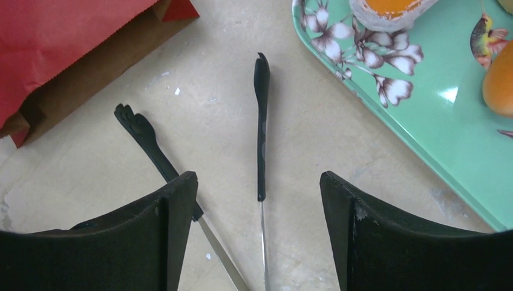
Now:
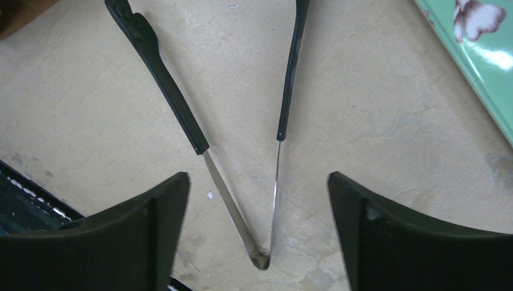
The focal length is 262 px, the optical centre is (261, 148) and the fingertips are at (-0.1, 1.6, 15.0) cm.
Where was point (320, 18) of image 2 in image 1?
[279, 101]
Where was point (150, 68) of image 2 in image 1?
[148, 153]
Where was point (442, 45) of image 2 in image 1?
[371, 112]
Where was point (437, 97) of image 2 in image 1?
[381, 149]
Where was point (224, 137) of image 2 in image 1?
[215, 204]
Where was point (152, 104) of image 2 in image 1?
[153, 182]
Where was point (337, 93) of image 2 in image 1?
[302, 155]
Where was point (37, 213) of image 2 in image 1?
out of view
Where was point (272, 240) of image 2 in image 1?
out of view
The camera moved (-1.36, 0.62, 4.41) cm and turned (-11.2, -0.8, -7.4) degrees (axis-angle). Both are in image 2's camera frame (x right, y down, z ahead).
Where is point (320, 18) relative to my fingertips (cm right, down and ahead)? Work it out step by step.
Match in image 1: (279, 101)
Lens distortion: small
With the camera's turn undone = (279, 101) rotated by (11.2, 0.8, 7.4) degrees = (293, 49)
Shift in y = 49 - 18 = 31 px
Pixels from centre = 49 - 148 = -99 px
Depth = (focal length · move down - pixels from centre · move ahead) / shift = (262 · 0.62 - (-99) · 4.41) / 31 = (162.44 - (-436.59)) / 31 = 599.03 / 31 = 19.3 cm
Right of the camera = (x - centre x) · depth / focal length = (320 - 261) · 19.3 / 262 = 4.3 cm
Down from the camera = (y - centre y) · depth / focal length = (18 - 148) · 19.3 / 262 = -9.6 cm
Offset = (right, down, depth) - fingertips = (4.3, -9.6, 19.3) - (-0.1, 1.6, 15.0) = (4.4, -11.2, 4.3) cm
Between the fingers? no
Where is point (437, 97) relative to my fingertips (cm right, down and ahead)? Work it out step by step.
Match in image 1: (381, 149)
Lens distortion: small
With the camera's turn undone = (381, 149) rotated by (11.2, 0.8, 7.4) degrees = (389, 113)
Shift in x = 389 - 437 = -48 px
Pixels from centre = 389 - 261 = 128 px
Depth = (focal length · move right - pixels from centre · move ahead) / shift = (262 · (-1.36) - 128 · 4.41) / (-48) = (-356.32 - 564.48) / (-48) = -920.8 / (-48) = 19.2 cm
Right of the camera ≈ 13.1 cm
Down from the camera ≈ -3.8 cm
Offset = (right, down, depth) - fingertips = (13.1, -3.8, 19.2) - (-0.1, 1.6, 15.0) = (13.2, -5.4, 4.2) cm
Between the fingers? no
